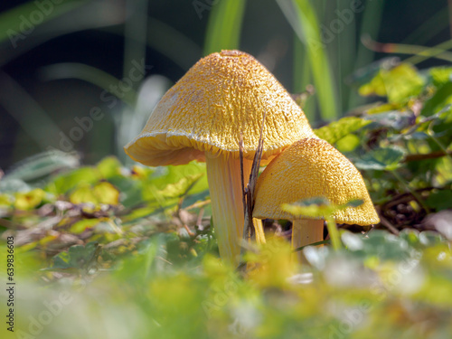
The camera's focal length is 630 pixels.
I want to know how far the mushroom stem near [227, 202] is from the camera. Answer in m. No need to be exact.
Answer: 0.19
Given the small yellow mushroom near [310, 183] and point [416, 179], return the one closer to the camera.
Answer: small yellow mushroom near [310, 183]
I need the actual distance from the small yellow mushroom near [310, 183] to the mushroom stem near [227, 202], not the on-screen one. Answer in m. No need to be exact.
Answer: 0.03
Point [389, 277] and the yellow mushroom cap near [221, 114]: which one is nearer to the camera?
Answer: point [389, 277]
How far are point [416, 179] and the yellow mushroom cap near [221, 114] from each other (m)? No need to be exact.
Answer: 0.09
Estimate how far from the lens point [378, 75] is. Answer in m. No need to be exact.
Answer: 0.25
